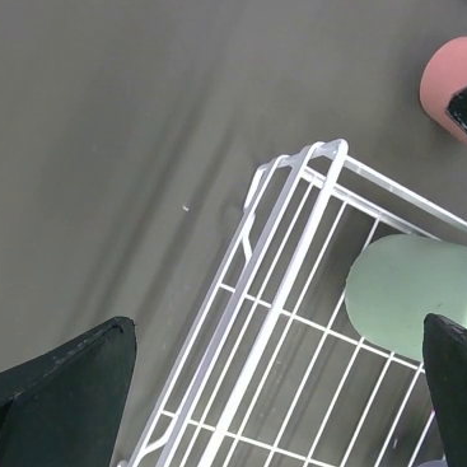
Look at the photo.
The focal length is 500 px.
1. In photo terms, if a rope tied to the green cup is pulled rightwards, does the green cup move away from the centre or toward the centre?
away from the centre
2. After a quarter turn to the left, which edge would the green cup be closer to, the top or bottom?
top
